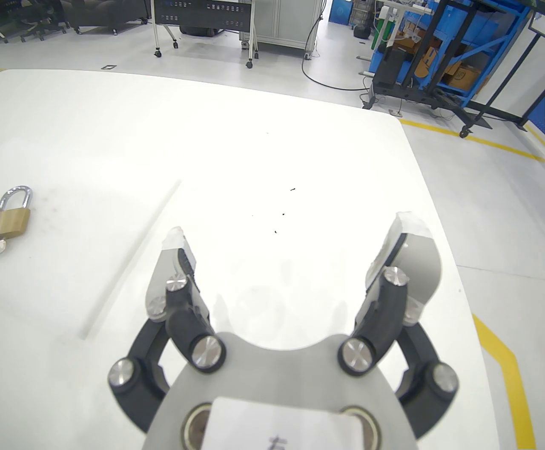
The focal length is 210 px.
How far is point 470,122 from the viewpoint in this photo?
1.70 meters

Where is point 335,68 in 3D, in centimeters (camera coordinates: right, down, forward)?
(76.0, -188.4, 250.5)

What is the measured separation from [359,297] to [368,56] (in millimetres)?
4016

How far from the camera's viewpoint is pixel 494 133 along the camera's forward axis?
1995 mm

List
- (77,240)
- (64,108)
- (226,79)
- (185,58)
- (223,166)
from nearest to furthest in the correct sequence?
(77,240)
(223,166)
(64,108)
(226,79)
(185,58)

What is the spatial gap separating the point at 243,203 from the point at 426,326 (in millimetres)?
238

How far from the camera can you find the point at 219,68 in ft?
7.26

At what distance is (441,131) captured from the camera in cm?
185.1

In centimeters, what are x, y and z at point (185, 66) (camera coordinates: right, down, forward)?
(-102.7, -171.1, 219.1)

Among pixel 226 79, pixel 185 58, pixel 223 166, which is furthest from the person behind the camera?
pixel 185 58

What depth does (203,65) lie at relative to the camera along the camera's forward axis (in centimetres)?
222.6

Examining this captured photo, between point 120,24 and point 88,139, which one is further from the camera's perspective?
point 120,24

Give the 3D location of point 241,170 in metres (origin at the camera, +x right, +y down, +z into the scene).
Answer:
(-0.047, -0.065, 0.286)

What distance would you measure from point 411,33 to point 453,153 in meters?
1.55

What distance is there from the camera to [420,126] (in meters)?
1.85

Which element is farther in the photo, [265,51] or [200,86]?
[265,51]

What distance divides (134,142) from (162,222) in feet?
0.54

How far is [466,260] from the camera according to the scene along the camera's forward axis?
1.04 m

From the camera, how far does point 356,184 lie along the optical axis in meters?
0.30

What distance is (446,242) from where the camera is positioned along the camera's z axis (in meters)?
0.26

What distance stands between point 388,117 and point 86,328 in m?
0.57

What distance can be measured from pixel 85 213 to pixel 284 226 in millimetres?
231

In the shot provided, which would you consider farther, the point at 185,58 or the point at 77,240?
the point at 185,58
